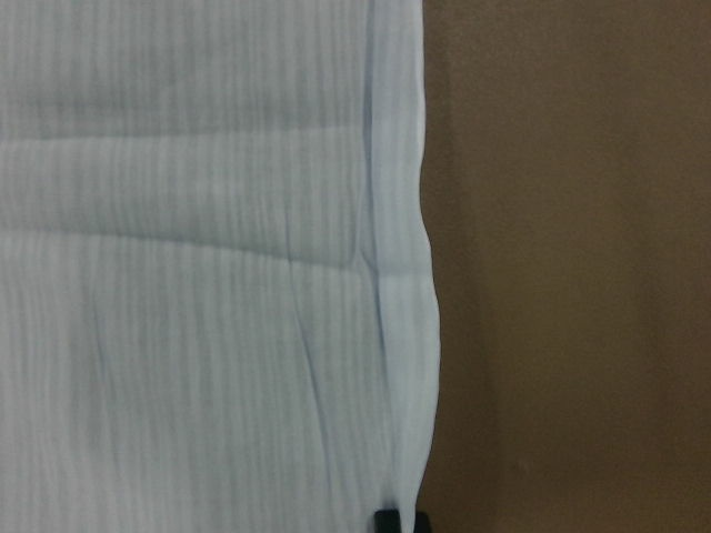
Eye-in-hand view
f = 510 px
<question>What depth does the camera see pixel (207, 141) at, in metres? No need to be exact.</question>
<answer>0.15 metres</answer>
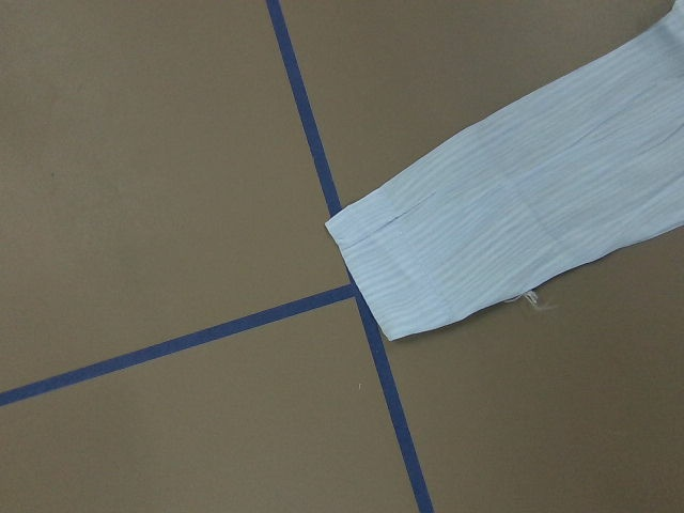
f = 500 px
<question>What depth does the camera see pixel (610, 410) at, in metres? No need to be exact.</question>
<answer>0.34 metres</answer>
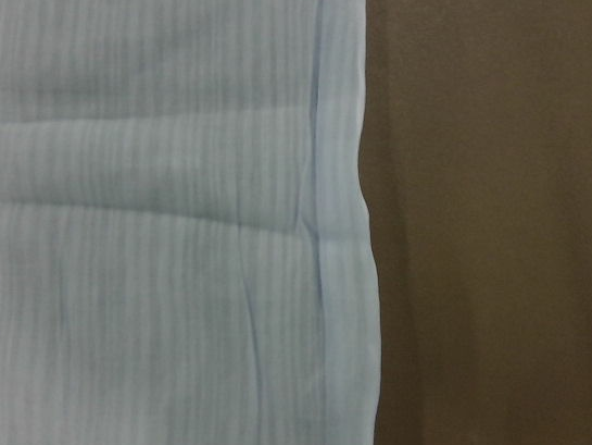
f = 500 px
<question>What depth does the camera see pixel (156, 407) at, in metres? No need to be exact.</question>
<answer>0.16 metres</answer>
